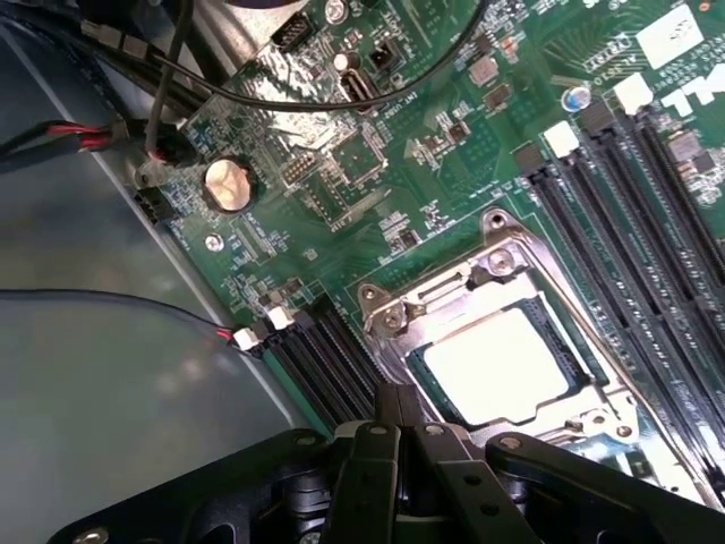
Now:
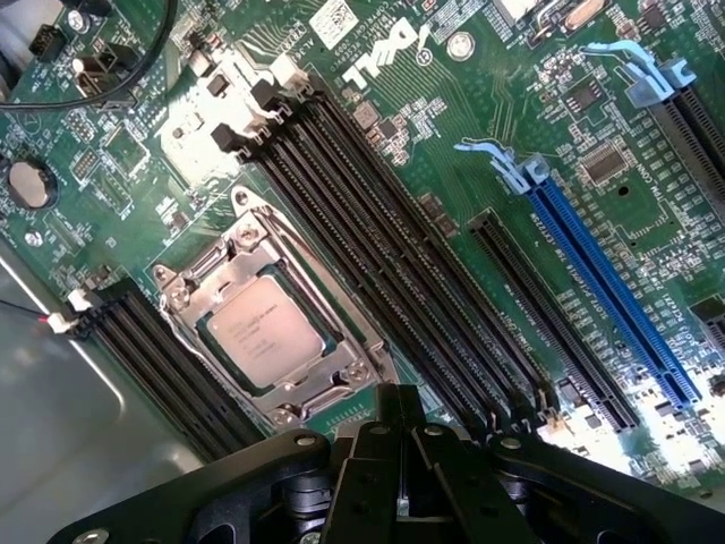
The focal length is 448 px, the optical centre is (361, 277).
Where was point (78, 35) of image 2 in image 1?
[329, 26]
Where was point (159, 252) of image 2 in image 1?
[370, 270]
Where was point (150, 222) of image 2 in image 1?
[367, 237]
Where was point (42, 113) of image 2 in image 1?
[257, 107]
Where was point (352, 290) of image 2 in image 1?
[610, 331]
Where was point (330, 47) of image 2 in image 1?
[655, 66]
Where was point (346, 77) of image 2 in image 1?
[666, 102]
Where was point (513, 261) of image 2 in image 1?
out of view
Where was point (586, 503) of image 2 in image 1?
on the gripper
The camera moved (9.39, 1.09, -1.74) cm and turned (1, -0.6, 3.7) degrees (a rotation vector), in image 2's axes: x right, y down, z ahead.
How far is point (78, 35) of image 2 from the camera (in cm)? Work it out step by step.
Match in image 1: (329, 26)
Lens distortion: small
Without the rotation = (329, 26) rotated by (-1, 0.6, -3.7) degrees = (318, 39)
Disparity in x = 318 - 78 = 240 px
Pixels from centre = 318 - 361 = -43 px
Depth = (focal length × move right - pixels from centre × move ahead) / disparity = (448 × 9.39 - (-43) × (-1.74)) / 240 = (4206.72 - 74.82) / 240 = 4131.9 / 240 = 17.2 cm
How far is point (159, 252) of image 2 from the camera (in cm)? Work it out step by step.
Match in image 1: (370, 270)
Lens distortion: small
Without the rotation = (370, 270) rotated by (-1, 0.6, -3.7) degrees = (374, 277)
Disparity in x = 374 - 159 = 215 px
Pixels from centre = 374 - 361 = 13 px
Depth = (focal length × move right - pixels from centre × move ahead) / disparity = (448 × 9.39 - 13 × (-1.74)) / 215 = (4206.72 - (-22.62)) / 215 = 4229.34 / 215 = 19.7 cm
